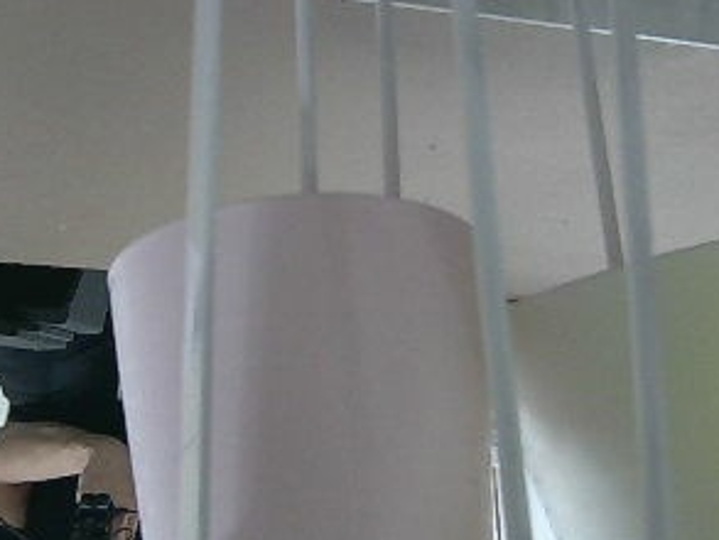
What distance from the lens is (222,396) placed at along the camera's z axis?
0.188 m

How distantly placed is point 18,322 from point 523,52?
0.477 metres

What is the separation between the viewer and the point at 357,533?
0.598 feet

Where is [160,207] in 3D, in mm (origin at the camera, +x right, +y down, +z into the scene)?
(-92, -29, 527)

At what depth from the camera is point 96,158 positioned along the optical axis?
44.3 cm

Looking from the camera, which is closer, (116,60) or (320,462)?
(320,462)

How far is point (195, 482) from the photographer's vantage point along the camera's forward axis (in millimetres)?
156

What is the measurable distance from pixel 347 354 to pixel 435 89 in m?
0.185

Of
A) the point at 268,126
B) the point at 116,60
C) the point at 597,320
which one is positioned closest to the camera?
the point at 597,320

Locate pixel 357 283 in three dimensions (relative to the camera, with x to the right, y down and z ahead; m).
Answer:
(0.000, 0.002, 0.193)

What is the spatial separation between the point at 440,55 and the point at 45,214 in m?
0.274

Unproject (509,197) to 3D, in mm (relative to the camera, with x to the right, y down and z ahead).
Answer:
(65, -32, 495)

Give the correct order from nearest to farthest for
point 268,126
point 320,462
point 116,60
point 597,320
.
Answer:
point 320,462 → point 597,320 → point 116,60 → point 268,126

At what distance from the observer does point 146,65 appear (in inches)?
13.43

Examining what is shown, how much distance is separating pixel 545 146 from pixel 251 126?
10.8 centimetres

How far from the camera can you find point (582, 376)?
213 mm

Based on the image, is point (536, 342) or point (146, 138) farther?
point (146, 138)

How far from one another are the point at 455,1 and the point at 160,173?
32.4 centimetres

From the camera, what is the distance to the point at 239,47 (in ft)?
1.068

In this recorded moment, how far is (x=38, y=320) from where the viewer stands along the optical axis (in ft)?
2.352

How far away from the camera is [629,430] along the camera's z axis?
0.684ft

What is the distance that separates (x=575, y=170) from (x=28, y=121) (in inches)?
8.22
